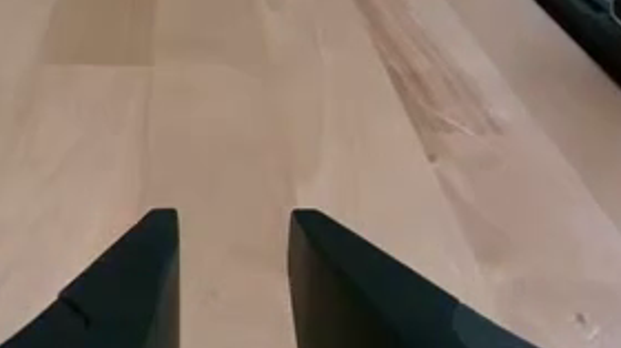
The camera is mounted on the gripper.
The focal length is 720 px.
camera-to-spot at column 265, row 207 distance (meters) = 0.23
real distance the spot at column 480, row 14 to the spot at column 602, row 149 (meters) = 0.11
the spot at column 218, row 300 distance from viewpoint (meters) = 0.19
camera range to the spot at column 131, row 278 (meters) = 0.08
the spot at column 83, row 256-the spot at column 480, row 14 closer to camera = spot at column 83, row 256
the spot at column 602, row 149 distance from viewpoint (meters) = 0.28
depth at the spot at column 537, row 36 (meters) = 0.34
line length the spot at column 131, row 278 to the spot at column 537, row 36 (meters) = 0.30
